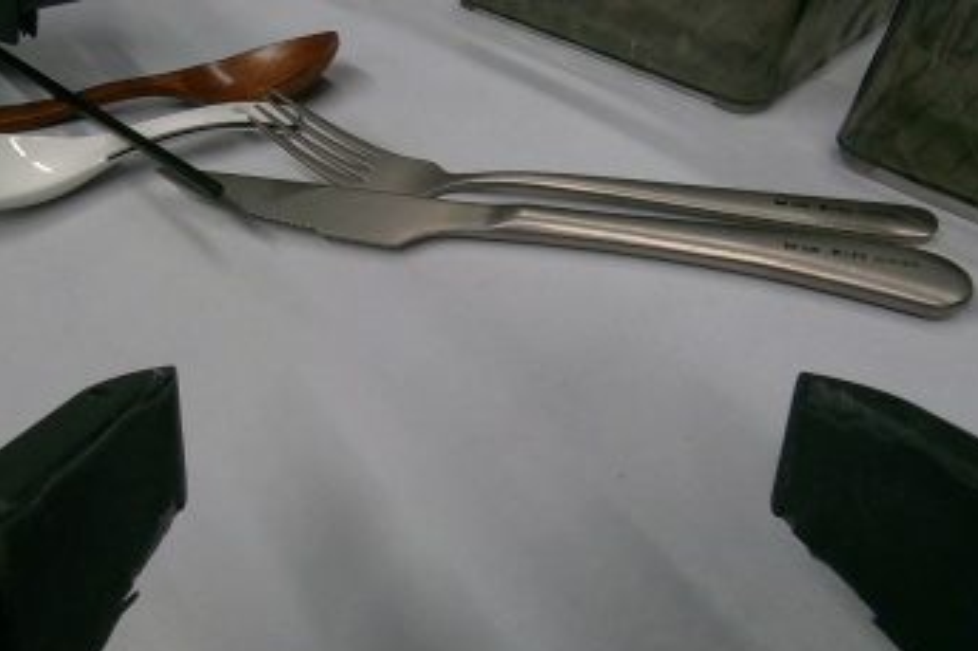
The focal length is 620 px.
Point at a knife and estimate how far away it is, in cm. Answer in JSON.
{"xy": [882, 274], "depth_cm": 14.3}
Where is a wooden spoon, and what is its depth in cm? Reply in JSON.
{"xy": [282, 66], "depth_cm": 23.0}
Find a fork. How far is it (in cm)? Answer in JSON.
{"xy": [345, 160], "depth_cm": 20.6}
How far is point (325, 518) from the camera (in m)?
0.13
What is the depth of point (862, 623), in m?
0.10
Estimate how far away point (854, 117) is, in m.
0.17
